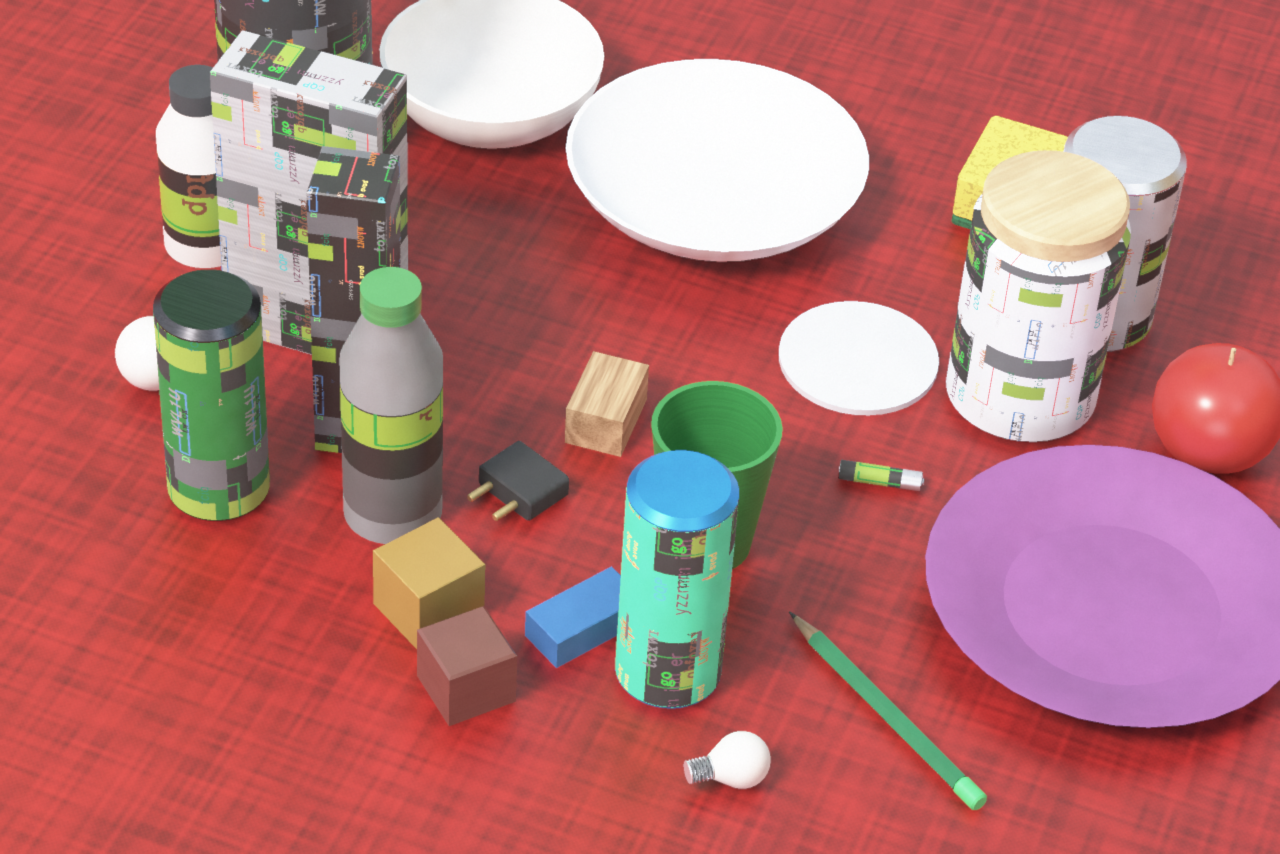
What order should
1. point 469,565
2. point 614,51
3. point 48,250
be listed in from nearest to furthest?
point 469,565, point 48,250, point 614,51

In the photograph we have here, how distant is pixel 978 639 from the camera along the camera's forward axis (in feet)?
5.10

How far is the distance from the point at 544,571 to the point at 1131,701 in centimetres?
30.4

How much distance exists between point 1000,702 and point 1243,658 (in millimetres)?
126

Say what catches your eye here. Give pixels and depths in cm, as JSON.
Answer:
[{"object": "block", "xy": [576, 618], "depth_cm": 154.9}, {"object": "bowl", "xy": [717, 158], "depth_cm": 183.8}]

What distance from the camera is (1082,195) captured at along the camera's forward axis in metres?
1.61

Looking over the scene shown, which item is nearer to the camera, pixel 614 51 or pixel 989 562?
pixel 989 562

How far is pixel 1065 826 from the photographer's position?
4.898 feet

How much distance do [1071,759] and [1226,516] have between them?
0.18 meters

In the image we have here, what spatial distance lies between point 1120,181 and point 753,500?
10.25 inches

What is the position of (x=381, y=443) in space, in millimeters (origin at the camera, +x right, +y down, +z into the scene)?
(-129, 8, 1555)

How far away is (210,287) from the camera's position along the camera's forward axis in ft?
5.05

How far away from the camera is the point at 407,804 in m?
1.48

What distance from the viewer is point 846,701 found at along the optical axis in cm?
154.3

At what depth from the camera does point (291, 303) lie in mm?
1683

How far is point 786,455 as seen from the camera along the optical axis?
5.467 feet

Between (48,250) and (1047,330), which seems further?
(48,250)

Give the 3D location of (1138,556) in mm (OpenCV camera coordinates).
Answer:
(260, 67, 1619)
